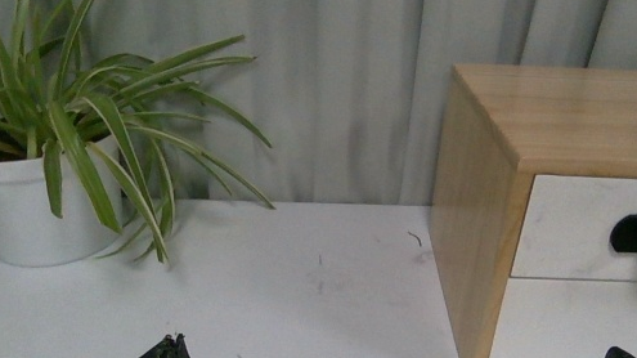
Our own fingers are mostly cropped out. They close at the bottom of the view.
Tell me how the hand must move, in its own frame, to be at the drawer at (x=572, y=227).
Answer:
It's 147 millimetres to the right, 98 millimetres down and 221 millimetres forward.
